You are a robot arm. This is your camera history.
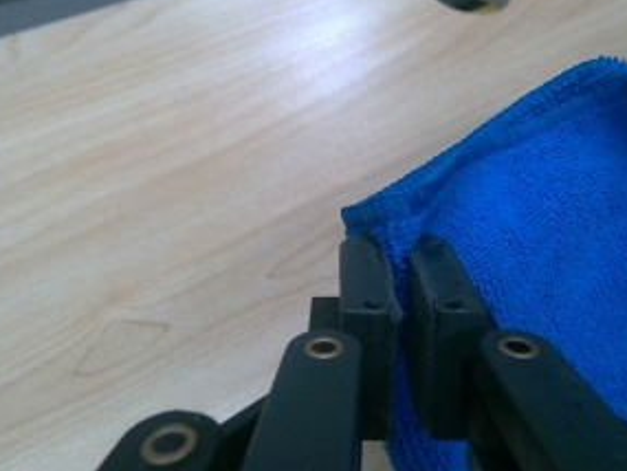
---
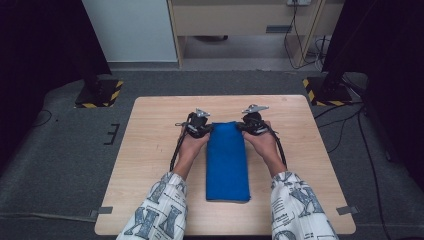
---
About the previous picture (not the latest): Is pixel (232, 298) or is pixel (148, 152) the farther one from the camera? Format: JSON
{"estimate": "pixel (148, 152)"}
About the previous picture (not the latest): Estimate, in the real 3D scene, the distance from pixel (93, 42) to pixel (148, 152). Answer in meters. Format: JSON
{"estimate_m": 0.084}
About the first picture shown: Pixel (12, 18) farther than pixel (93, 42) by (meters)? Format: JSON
{"estimate_m": 0.964}
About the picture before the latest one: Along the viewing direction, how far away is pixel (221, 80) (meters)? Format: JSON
{"estimate_m": 0.233}
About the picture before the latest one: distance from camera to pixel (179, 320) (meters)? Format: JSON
{"estimate_m": 0.166}
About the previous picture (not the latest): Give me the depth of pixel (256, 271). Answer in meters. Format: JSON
{"estimate_m": 0.176}
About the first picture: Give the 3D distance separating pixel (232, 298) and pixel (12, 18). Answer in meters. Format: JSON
{"estimate_m": 1.372}
